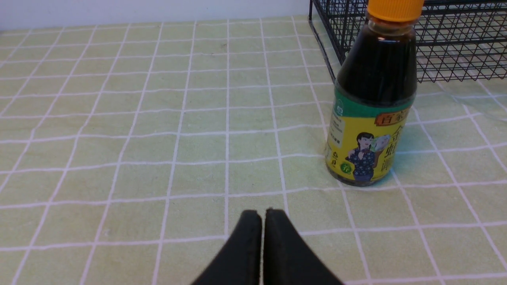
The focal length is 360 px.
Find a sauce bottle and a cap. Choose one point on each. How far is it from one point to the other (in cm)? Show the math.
Sauce bottle: pixel (375, 84), depth ≈ 23.3 cm
Cap: pixel (381, 12), depth ≈ 21.2 cm
Offset in the image plane ≈ 3.9 cm
Depth offset = 23.3 - 21.2 = 2.1 cm
Straight-line distance = √(offset in the image plane² + depth offset²) = √(3.9² + 2.1²) = 4.4 cm
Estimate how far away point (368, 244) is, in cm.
25.9
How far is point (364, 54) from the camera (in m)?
0.230
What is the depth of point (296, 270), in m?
0.079
